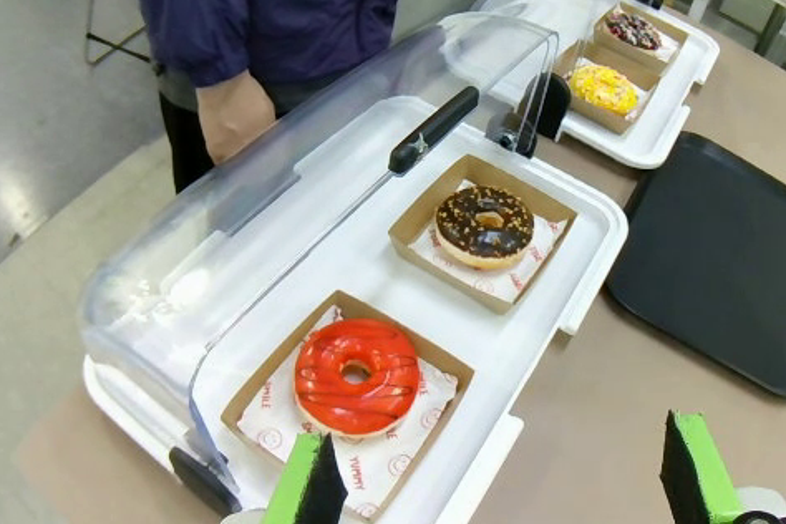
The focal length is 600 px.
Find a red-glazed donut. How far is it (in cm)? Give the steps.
Pixel: (370, 407)
Endpoints: (295, 377), (420, 377)
Size in the image = 420 − 295 = 125 px
Actual size ≈ 9.1 cm
Depth = focal length × actual size / size in the image = 600 × 9.1 / 125 = 43.7 cm
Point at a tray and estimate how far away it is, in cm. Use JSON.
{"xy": [727, 252], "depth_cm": 64.7}
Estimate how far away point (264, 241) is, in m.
0.346
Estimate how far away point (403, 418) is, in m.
0.441
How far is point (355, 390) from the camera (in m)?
0.416
